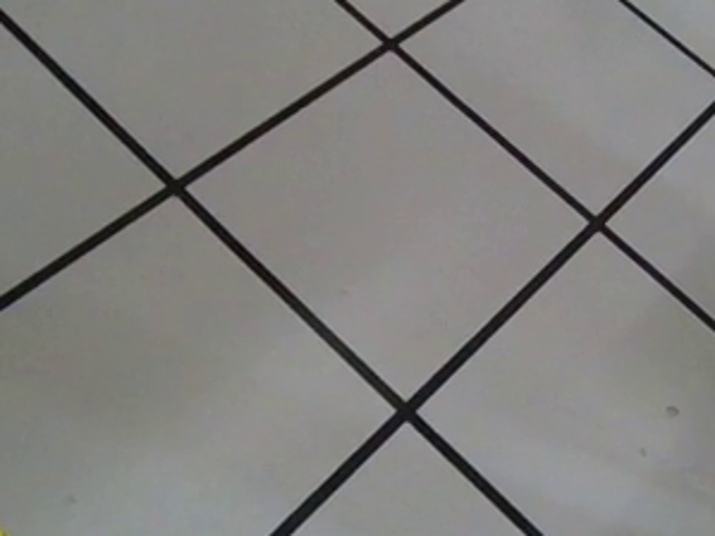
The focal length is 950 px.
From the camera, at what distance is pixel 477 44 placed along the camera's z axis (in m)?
0.354

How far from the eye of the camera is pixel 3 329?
27.0 cm

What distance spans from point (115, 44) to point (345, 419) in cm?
15.1

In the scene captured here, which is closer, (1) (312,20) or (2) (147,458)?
(2) (147,458)

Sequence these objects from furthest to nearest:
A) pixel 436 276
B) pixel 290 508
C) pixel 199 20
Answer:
pixel 199 20 → pixel 436 276 → pixel 290 508

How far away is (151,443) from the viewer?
0.261 metres

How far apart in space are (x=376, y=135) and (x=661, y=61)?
0.423ft

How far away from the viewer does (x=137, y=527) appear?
250mm

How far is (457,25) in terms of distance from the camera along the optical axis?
0.356 metres

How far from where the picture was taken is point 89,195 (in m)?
0.294

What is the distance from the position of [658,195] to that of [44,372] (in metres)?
0.212

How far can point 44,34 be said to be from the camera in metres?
0.321

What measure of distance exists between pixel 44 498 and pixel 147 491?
0.98 inches

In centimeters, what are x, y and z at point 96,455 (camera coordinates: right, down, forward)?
(-6.8, 4.9, 25.7)

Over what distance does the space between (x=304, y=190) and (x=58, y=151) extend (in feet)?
0.250

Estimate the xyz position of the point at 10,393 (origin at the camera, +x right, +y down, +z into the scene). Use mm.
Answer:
(-91, 33, 261)

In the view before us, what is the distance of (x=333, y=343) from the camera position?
284 millimetres

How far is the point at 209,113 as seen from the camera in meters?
0.317

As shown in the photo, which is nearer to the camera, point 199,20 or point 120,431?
point 120,431

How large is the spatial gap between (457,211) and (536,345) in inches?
2.07

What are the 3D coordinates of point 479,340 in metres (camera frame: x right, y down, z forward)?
(0.038, 0.022, 0.293)

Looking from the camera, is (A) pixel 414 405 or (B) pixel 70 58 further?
(B) pixel 70 58

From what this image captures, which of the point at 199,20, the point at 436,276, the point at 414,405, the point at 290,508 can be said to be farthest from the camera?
the point at 199,20
